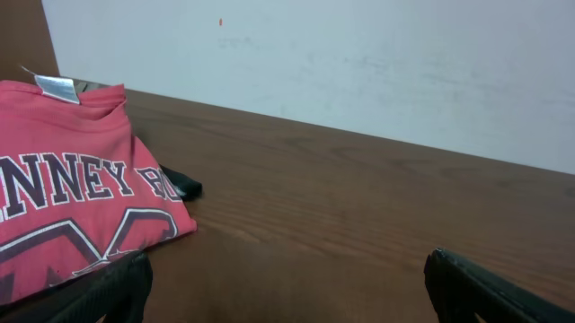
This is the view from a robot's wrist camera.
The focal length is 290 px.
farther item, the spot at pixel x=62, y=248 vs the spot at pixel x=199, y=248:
the spot at pixel x=199, y=248
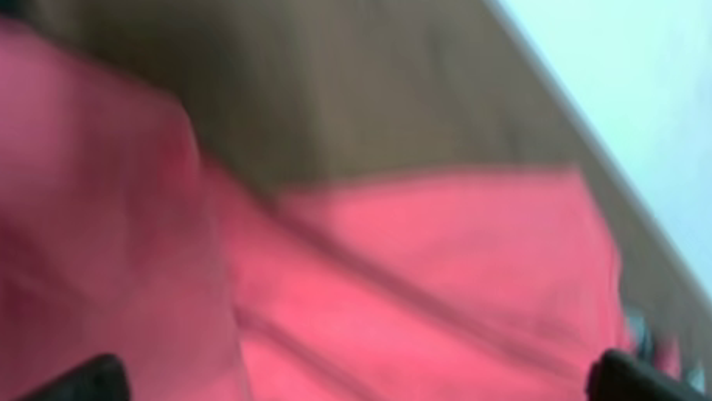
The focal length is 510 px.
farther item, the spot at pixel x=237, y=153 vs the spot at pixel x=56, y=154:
the spot at pixel x=237, y=153
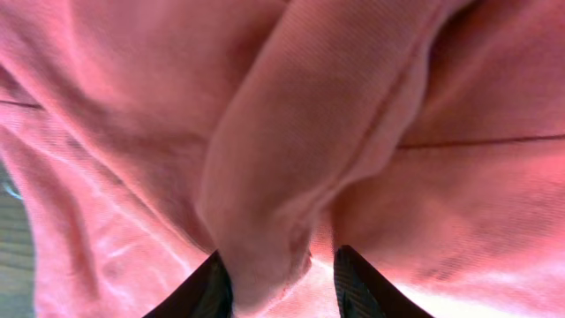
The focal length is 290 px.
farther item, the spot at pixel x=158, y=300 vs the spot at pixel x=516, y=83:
the spot at pixel x=158, y=300
